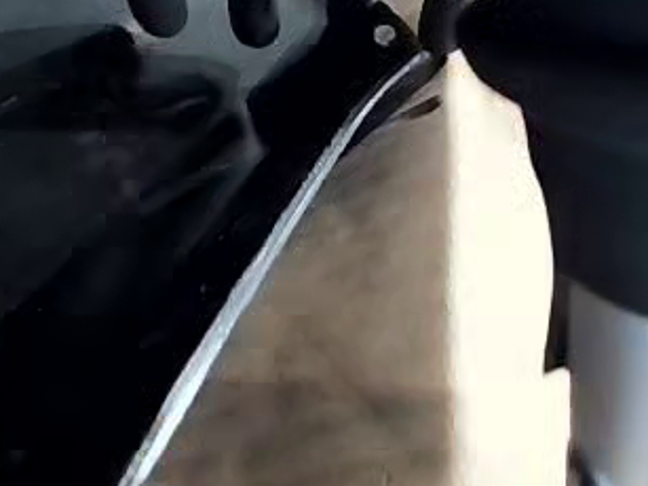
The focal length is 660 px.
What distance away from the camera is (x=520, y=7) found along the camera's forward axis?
6.8 cm

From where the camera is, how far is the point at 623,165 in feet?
0.232

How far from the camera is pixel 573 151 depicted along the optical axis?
0.245ft

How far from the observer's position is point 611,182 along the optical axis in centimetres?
7.4

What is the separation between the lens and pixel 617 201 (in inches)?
3.00

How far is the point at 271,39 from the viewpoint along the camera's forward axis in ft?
0.618

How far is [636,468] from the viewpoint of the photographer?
0.113 m

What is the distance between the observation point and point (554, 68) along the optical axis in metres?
0.067

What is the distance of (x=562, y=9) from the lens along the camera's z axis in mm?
64
